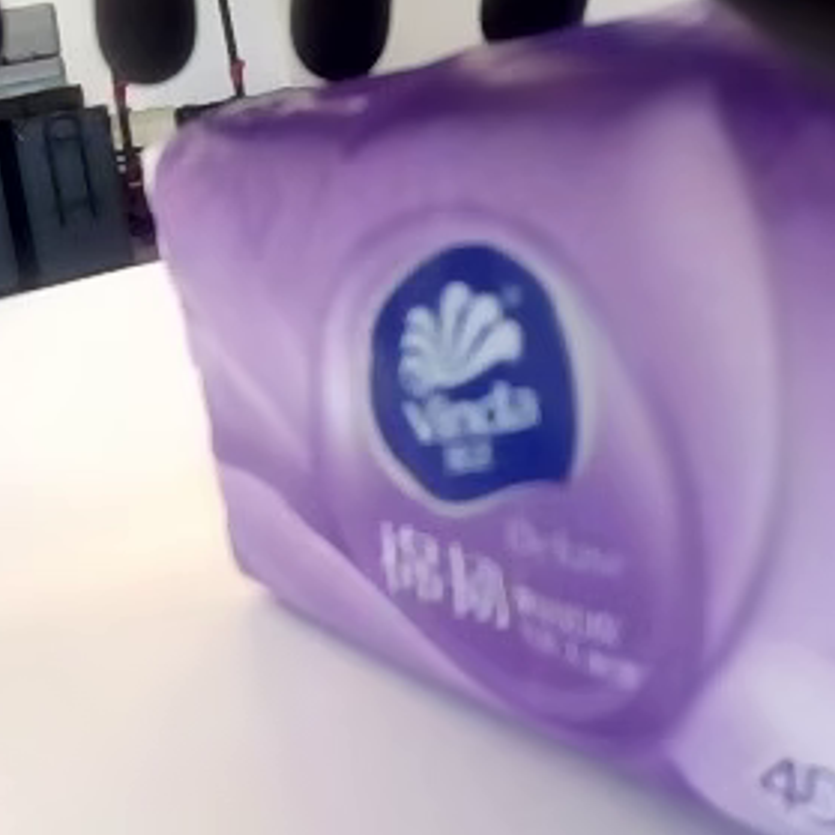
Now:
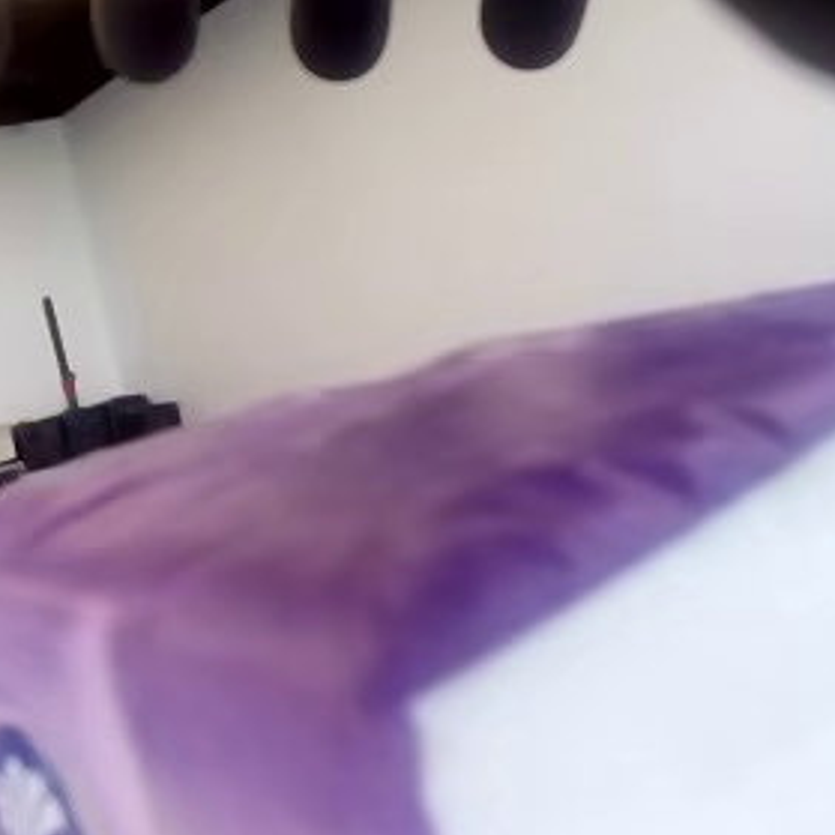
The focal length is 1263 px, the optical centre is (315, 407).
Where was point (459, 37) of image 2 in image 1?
out of view
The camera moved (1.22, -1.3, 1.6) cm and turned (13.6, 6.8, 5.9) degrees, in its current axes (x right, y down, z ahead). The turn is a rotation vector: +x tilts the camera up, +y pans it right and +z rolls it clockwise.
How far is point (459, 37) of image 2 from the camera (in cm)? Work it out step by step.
In image 1: out of view, so can't triangulate
Depth by eye ~ 459.3 cm
